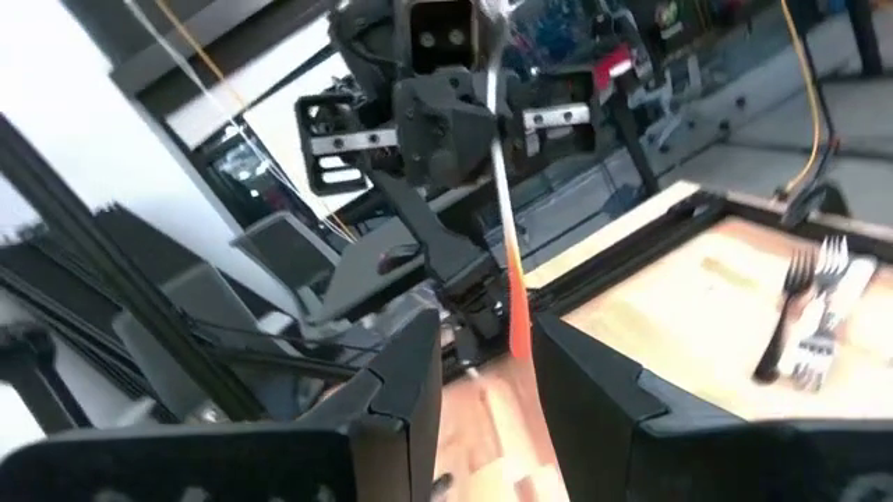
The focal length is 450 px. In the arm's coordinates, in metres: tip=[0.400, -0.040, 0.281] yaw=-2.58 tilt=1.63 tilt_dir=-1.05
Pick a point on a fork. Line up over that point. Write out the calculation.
Fork: pixel (814, 354)
Going straight down, the gripper lands: below the picture
Offset right in the picture: about 0.179 m
Offset up in the picture: about 0.231 m
Picture right, in the arm's axes = (cos(yaw), sin(yaw)) = (cos(-2.58), sin(-2.58)) = (-0.846, -0.533)
Picture up, in the arm's axes = (-sin(yaw), cos(yaw)) = (0.533, -0.846)
Move = offset right * picture right + offset up * picture up = 0.179 * (-0.846, -0.533) + 0.231 * (0.533, -0.846) = (-0.028, -0.291) m
New position = tip + move = (0.400, -0.040) + (-0.028, -0.291) = (0.372, -0.331) m
Length of the move = sqrt((-0.028)^2 + (-0.291)^2) = 0.292 m
Lined up before moving (within 0.02 m)? 0.292 >= 0.02, so no
